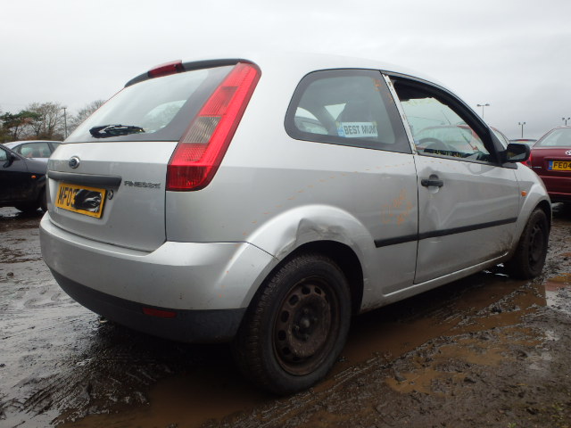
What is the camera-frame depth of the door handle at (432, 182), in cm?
239.0
